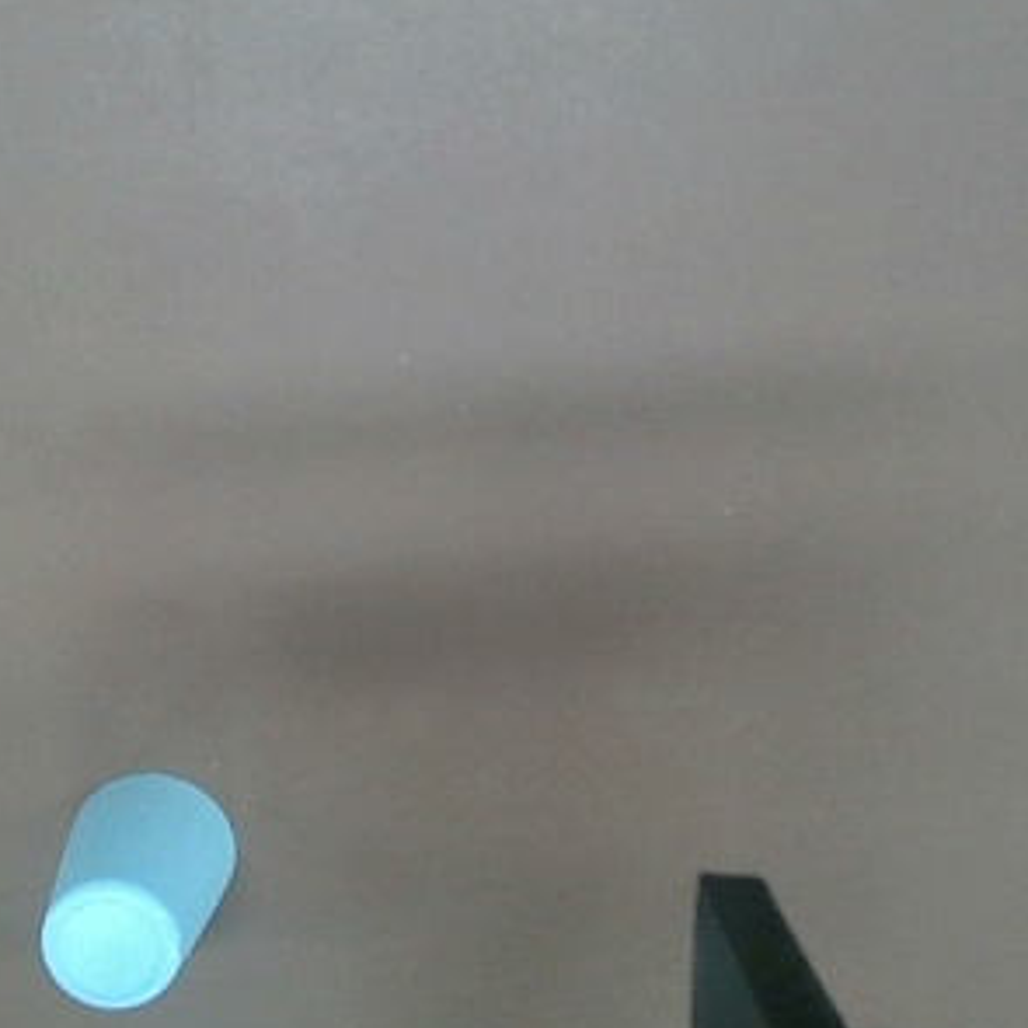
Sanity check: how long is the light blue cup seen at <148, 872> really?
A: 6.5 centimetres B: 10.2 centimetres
B: 10.2 centimetres
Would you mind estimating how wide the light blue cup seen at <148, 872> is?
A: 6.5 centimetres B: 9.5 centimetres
A: 6.5 centimetres
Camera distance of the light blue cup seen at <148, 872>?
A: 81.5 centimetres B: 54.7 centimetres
B: 54.7 centimetres
